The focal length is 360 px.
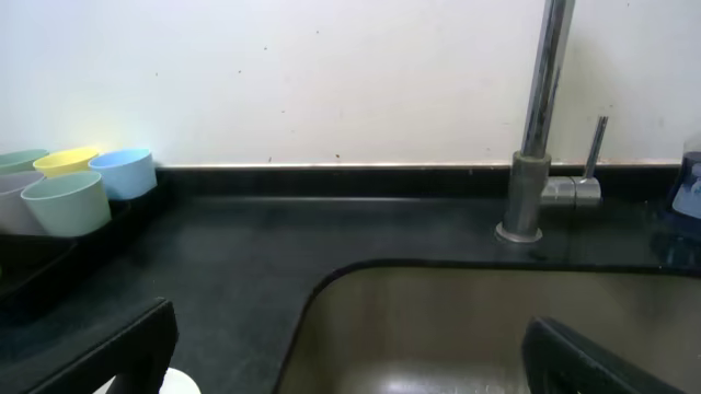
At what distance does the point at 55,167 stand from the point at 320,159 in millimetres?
350

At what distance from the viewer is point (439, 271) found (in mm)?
366

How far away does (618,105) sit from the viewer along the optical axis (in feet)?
1.39

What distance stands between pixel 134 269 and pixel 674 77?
25.36 inches

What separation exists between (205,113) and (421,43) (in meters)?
0.30

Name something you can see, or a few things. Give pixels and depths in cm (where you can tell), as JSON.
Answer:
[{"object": "white cup", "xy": [180, 384]}, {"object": "tap", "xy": [539, 130], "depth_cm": 34.9}]

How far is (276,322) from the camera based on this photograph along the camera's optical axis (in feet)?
1.02

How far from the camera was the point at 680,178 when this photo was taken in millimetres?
400

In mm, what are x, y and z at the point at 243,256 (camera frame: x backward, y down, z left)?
(-404, 63, 118)

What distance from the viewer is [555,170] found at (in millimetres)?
453

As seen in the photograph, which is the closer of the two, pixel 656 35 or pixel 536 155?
pixel 536 155

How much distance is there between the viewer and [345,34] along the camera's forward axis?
0.43 m

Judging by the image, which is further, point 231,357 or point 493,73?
point 493,73

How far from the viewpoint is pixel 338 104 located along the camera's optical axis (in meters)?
0.47

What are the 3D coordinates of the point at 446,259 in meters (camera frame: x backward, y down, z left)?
(-0.369, 0.061, -0.100)

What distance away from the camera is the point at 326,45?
44.0 cm

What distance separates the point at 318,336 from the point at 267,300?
58 mm

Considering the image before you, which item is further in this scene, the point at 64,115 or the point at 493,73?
the point at 64,115
